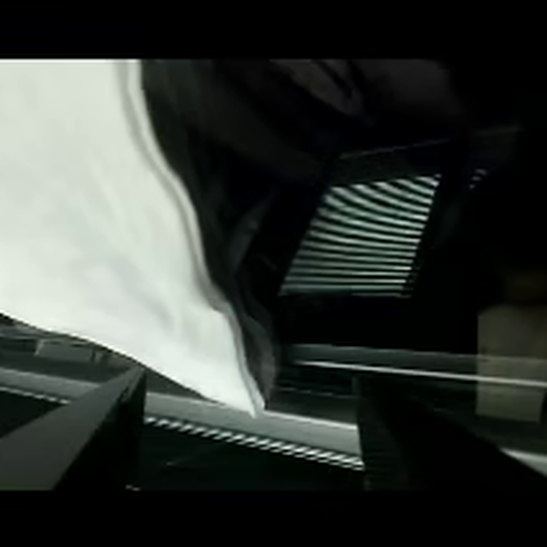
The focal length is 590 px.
how far away is pixel (111,152) from the camera in this shot
Tell me briefly. From where the picture was taken, pixel (111,152) is about 5.6 inches away.
In terms of distance to the camera, which is greater: pixel (422,93) or pixel (250,229)? Tell me briefly. Of the pair pixel (422,93) and pixel (250,229), the one farther out is pixel (250,229).
Camera distance of pixel (538,337)? Tell me briefly. The depth of pixel (538,337) is 5.9 inches.
How far off is pixel (83,127) from whoever took this picture? Tell me briefly. From the viewpoint of this photo, pixel (83,127) is 5.6 inches away.
